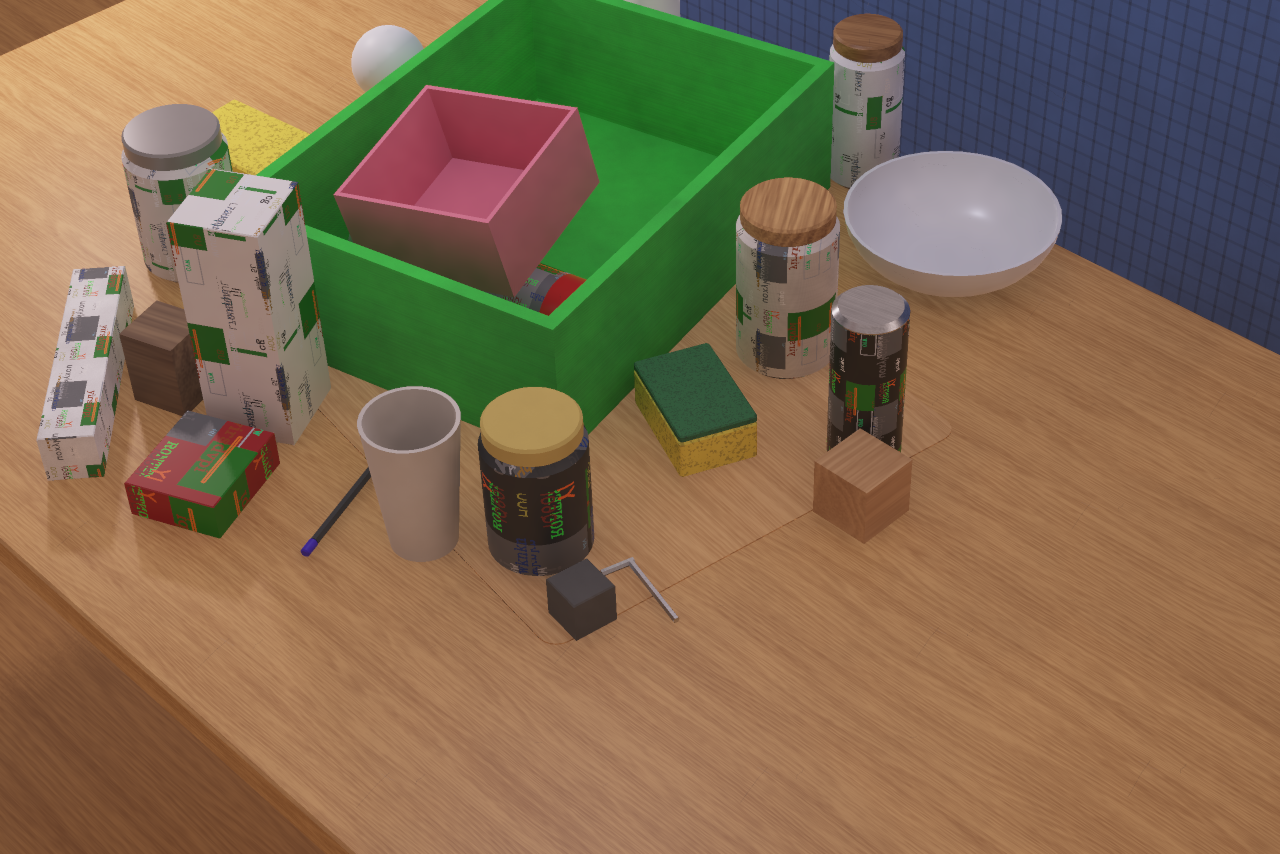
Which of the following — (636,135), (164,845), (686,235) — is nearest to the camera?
(686,235)

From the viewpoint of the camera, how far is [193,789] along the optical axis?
83.88 inches

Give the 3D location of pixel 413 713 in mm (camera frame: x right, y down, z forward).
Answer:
(-144, 182, 1360)

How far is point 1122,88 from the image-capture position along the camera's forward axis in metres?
1.824

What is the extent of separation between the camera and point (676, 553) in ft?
4.796

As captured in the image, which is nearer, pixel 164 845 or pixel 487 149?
pixel 487 149

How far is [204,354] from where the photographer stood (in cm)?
152.4

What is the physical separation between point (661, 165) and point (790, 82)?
0.144 meters

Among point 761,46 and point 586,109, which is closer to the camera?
point 761,46

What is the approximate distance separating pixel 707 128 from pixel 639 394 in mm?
341

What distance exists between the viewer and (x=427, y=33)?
2001 millimetres

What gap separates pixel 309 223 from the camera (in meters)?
1.672

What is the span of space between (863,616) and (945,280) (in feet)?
1.052

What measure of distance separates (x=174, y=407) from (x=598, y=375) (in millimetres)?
319

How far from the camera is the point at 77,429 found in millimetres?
1520

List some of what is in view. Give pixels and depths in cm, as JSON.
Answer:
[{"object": "jar", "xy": [536, 481], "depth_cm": 138.5}, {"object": "box", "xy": [202, 474], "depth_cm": 149.3}]

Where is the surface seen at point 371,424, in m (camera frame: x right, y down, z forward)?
(-0.179, -0.002, 1.429)

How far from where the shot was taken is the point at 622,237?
173.8cm
